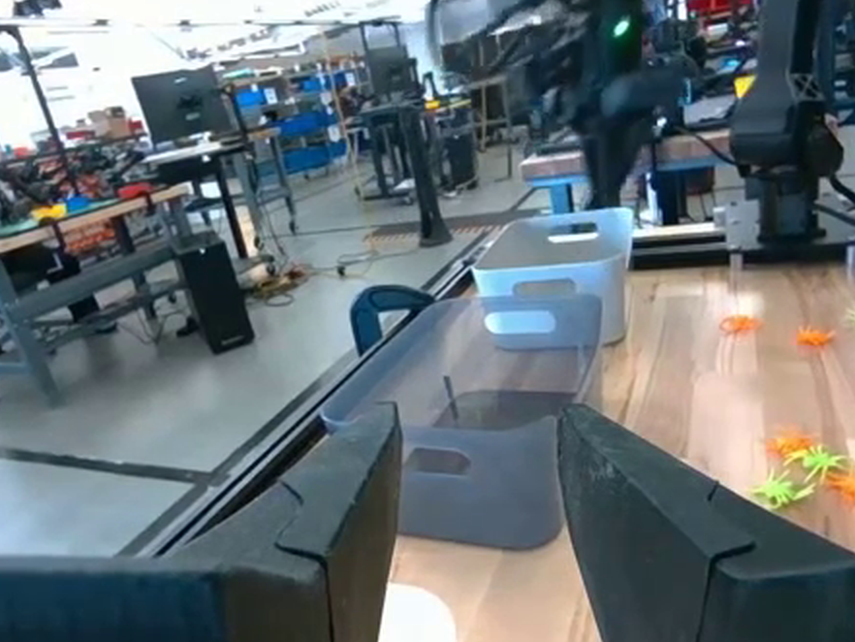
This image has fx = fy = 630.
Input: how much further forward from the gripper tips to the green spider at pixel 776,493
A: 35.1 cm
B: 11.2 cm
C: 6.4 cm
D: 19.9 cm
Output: D: 19.9 cm
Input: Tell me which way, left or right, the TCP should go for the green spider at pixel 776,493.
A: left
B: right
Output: B: right
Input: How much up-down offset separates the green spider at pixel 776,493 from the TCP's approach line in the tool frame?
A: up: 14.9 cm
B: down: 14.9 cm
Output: B: down: 14.9 cm
